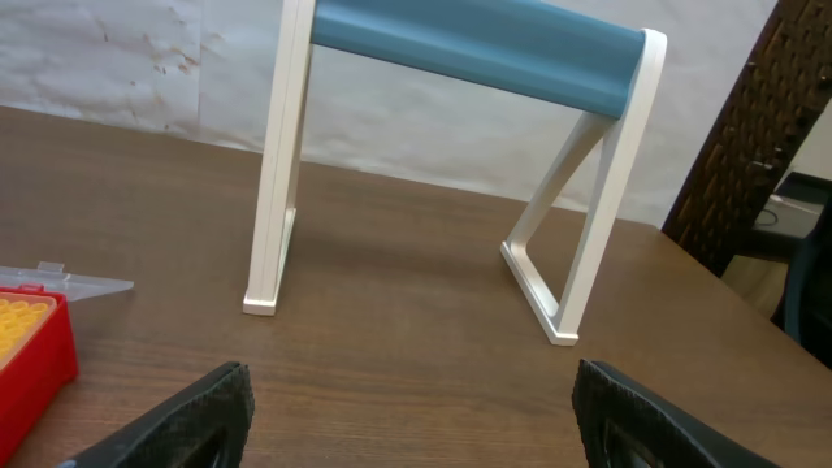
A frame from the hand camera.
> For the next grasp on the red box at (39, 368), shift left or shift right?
left
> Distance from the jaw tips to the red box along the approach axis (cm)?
9.1
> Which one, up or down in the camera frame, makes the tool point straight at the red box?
down
